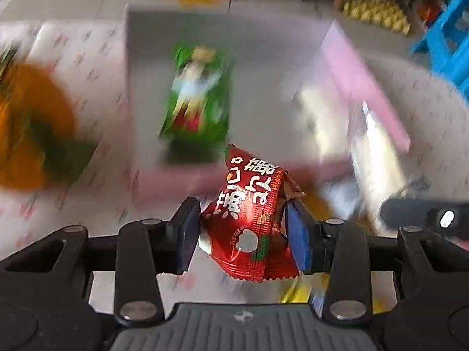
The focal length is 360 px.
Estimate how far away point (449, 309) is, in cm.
5.2
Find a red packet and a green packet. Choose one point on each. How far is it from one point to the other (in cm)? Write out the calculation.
Red packet: pixel (249, 246), depth ≈ 14.4 cm
Green packet: pixel (198, 100), depth ≈ 27.5 cm
Difference in the image plane ≈ 8.0 cm
Depth difference = 27.5 - 14.4 = 13.1 cm
Total distance = sqrt(difference in the image plane^2 + depth difference^2) = sqrt(8.0^2 + 13.1^2) = 15.3 cm
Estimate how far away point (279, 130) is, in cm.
34.2
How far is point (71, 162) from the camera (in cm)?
21.2
